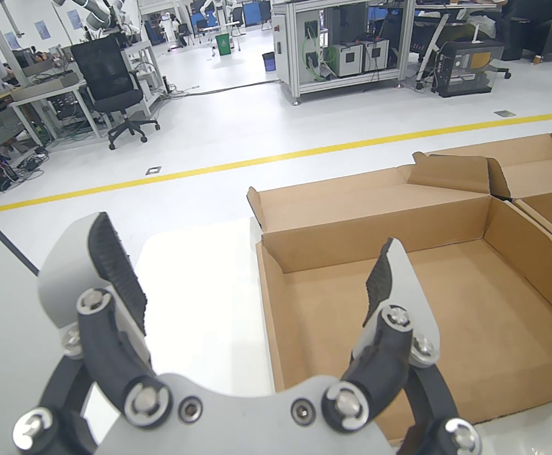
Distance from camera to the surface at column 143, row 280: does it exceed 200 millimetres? Yep
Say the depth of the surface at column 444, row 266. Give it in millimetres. Approx. 365 millimetres
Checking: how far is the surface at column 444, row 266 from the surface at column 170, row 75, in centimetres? Approx. 539.6 centimetres
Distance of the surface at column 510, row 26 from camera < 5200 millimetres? Yep
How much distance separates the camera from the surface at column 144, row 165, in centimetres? Approx. 227.1 centimetres
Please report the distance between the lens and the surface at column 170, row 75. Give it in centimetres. Approx. 448.1 centimetres
